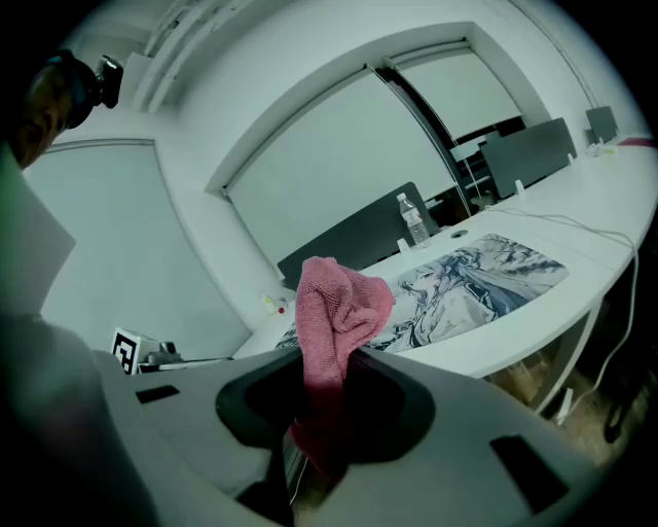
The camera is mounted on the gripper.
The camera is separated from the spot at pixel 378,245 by 0.679 m.
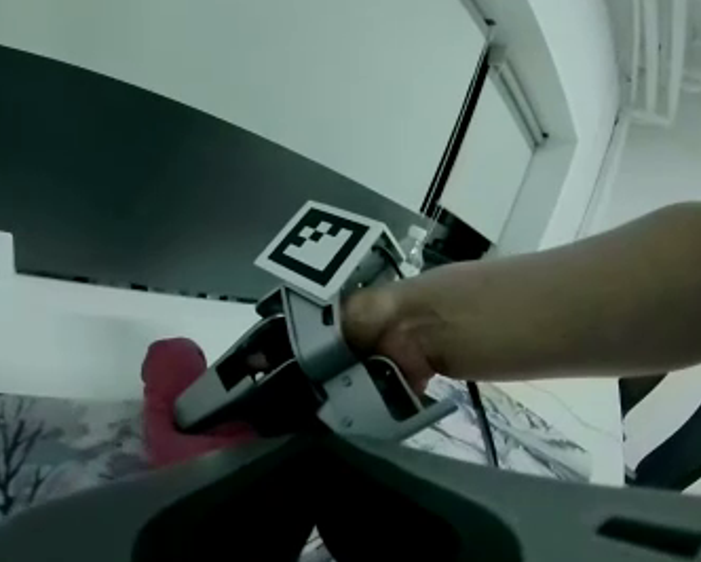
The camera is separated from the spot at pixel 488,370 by 0.176 m.
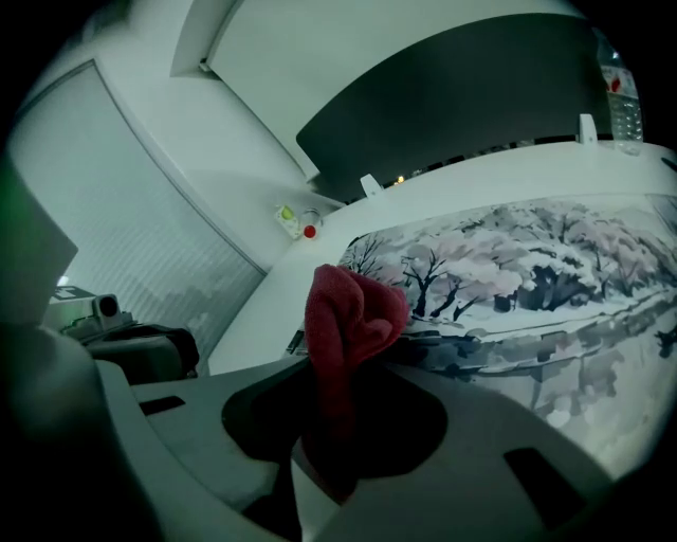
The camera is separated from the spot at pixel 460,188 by 0.196 m.
